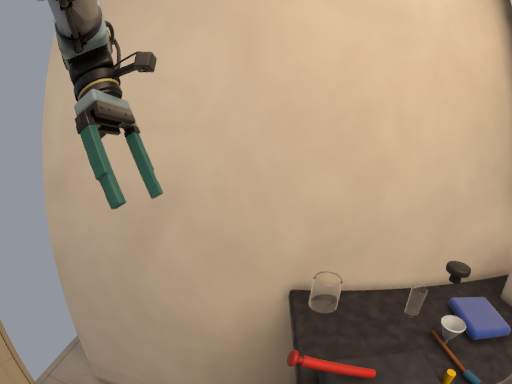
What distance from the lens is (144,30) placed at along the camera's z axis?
2.249 feet

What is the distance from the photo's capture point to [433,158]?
2.334 ft

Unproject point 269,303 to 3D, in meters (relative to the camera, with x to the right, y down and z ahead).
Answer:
(0.048, 0.395, 0.839)

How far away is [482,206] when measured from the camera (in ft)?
2.383

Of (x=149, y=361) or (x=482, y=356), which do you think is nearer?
(x=482, y=356)

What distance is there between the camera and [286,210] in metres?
0.773

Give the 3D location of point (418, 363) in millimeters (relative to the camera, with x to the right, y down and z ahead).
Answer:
(358, 378, 386)

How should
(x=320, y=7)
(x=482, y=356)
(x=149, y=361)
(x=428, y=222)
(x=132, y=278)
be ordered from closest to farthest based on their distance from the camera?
1. (x=482, y=356)
2. (x=320, y=7)
3. (x=428, y=222)
4. (x=132, y=278)
5. (x=149, y=361)

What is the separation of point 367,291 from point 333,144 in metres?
0.526

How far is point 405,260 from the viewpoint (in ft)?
2.569

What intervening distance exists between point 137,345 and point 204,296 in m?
0.497

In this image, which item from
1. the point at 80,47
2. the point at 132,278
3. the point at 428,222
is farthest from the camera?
the point at 132,278

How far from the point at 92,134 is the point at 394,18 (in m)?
0.926

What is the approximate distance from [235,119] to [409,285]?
86.8 cm

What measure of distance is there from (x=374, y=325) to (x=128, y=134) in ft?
2.487

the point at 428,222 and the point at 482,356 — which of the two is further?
the point at 428,222

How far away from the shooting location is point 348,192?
0.751 metres

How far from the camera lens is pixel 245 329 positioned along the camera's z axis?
86.8 centimetres

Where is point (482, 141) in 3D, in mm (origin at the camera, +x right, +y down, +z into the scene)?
(865, -193, 681)

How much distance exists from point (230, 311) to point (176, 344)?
1.080 ft

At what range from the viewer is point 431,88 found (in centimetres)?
66.7

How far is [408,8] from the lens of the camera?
0.614 metres

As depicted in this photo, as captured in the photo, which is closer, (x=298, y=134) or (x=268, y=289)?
(x=298, y=134)
